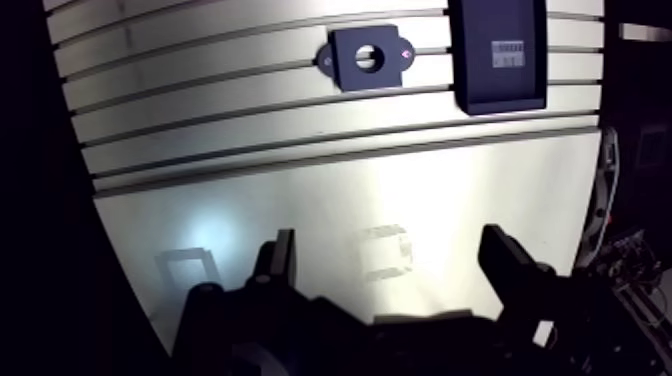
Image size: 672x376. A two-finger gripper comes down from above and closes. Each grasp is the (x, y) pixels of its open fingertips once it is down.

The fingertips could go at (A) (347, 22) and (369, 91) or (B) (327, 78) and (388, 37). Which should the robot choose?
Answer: A

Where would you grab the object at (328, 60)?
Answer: [[354, 21], [362, 93]]

